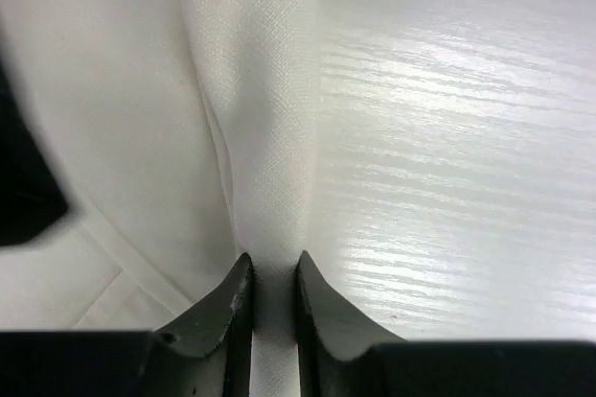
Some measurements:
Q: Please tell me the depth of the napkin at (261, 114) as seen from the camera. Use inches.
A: 5.3 in.
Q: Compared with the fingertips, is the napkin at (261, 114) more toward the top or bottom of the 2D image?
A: Top.
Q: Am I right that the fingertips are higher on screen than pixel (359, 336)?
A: Yes.
